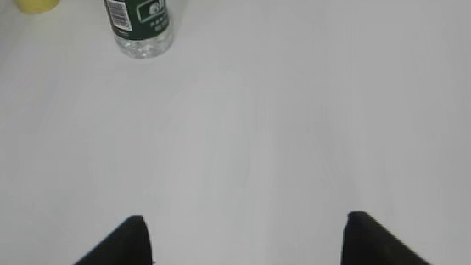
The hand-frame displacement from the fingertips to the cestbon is 9.8 cm left, 3.6 cm up and 31.0 cm forward.
